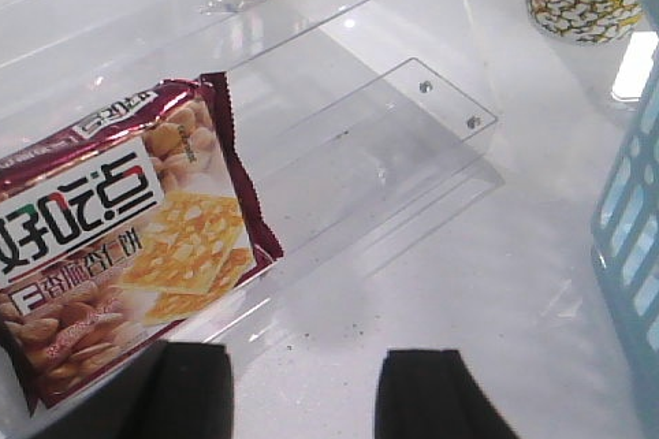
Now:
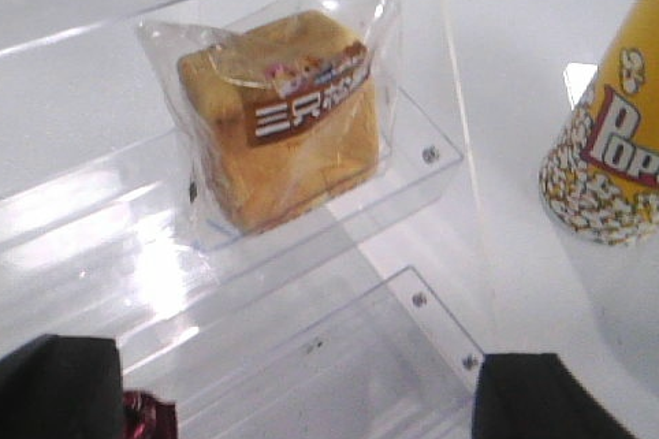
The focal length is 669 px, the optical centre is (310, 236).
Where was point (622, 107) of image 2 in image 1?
out of view
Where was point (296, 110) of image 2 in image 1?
out of view
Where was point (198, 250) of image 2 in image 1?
[234, 7]
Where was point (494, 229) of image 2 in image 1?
[489, 43]
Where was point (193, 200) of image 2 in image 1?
out of view
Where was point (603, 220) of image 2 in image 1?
[582, 16]
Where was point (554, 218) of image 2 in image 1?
[543, 30]
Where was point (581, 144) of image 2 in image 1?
out of view
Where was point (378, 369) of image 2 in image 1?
[398, 146]
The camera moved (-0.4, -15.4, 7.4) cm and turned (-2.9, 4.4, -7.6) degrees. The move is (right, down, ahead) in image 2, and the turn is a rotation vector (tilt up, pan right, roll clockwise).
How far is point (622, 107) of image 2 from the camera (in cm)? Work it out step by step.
Same point in image 1: out of view, so can't triangulate
Depth ≈ 38.1 cm
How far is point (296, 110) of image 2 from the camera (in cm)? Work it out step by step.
Same point in image 1: out of view, so can't triangulate
Depth ≈ 24.3 cm
